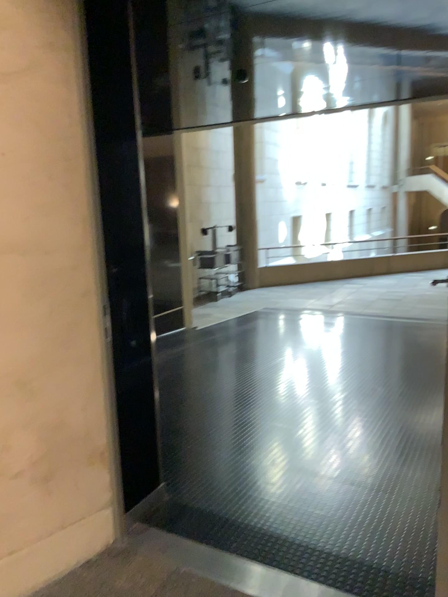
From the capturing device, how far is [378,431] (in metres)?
3.37

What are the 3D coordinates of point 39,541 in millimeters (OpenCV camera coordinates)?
(-750, 1020, 2043)

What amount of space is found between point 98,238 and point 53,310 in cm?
36

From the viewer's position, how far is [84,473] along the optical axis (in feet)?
7.10

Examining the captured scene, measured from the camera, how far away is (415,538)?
2268 millimetres

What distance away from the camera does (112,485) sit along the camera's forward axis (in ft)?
7.47

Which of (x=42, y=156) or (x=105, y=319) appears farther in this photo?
(x=105, y=319)

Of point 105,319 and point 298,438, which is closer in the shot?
point 105,319

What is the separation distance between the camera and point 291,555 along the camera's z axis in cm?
214

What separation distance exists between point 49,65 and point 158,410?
1.67 meters

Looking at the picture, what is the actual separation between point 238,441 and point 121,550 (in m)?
1.18

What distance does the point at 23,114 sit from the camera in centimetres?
181

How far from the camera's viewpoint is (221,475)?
2.84m

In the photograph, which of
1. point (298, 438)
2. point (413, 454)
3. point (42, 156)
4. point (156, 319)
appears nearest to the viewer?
point (42, 156)

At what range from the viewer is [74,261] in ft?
6.65

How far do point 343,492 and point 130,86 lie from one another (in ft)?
7.43

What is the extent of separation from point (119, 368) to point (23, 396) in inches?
17.6

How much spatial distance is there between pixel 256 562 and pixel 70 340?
122 cm

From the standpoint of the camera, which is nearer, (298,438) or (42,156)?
(42,156)

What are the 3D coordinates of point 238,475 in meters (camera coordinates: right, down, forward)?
(0.08, 1.04, 2.83)

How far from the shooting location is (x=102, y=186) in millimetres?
2125

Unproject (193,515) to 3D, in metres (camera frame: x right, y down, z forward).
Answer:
(-0.14, 1.10, 2.45)

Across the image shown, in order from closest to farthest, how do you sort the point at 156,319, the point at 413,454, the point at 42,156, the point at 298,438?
the point at 42,156 < the point at 156,319 < the point at 413,454 < the point at 298,438
